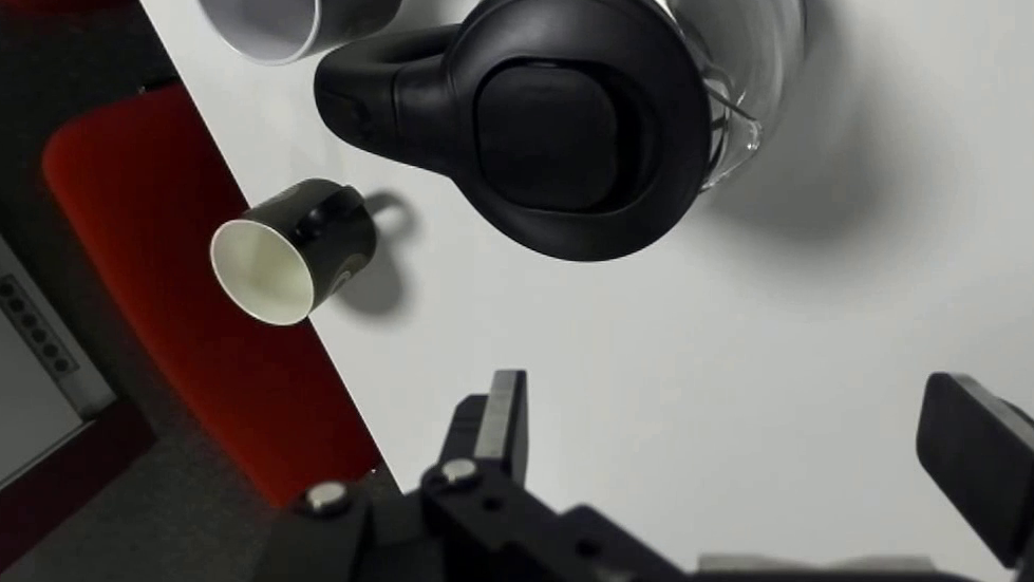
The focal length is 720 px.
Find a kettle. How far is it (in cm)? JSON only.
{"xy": [593, 115], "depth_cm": 25.9}
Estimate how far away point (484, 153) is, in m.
0.280
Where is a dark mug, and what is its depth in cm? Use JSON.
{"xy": [324, 238], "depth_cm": 53.7}
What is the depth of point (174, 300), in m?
0.710
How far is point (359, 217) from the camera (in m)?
0.570
